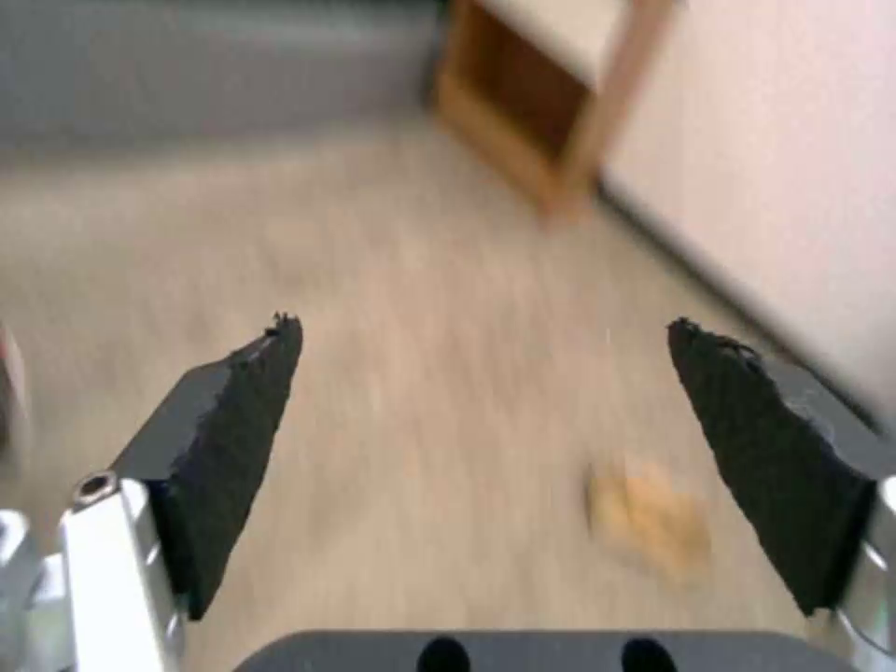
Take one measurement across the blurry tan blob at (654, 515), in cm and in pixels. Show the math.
True size: about 20.7 cm
Endpoints: (583, 480), (710, 544)
Size in the image = sqrt((710 - 583)^2 + (544 - 480)^2) = 142 px
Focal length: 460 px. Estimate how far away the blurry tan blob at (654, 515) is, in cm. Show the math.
Distance = focal length * true size / size in the image = 460 * 20.7 / 142 = 67.1 cm
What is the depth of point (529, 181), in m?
1.079
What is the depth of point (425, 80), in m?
1.115
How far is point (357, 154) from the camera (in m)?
0.868
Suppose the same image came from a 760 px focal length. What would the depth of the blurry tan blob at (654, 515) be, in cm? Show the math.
Distance = focal length * true size / size in the image = 760 * 20.7 / 142 = 110.8 cm
